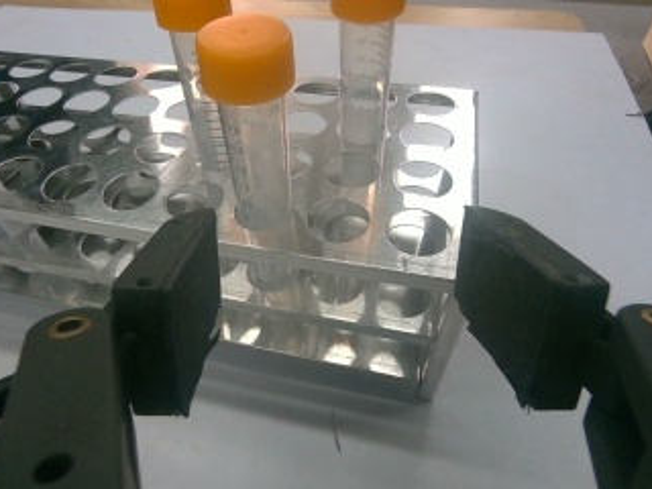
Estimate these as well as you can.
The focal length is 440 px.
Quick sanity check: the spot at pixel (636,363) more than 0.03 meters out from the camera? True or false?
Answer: true
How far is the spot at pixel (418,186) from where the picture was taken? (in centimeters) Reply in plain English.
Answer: The distance from the camera to the spot at pixel (418,186) is 14.2 centimeters.
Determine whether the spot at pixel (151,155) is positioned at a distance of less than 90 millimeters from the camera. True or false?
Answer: false
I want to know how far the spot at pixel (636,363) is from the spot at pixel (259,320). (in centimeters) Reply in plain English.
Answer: Taking depth into account, the spot at pixel (636,363) and the spot at pixel (259,320) are 13.2 centimeters apart.
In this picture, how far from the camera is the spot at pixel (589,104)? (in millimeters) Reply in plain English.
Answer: In camera coordinates, the spot at pixel (589,104) has a depth of 305 millimeters.
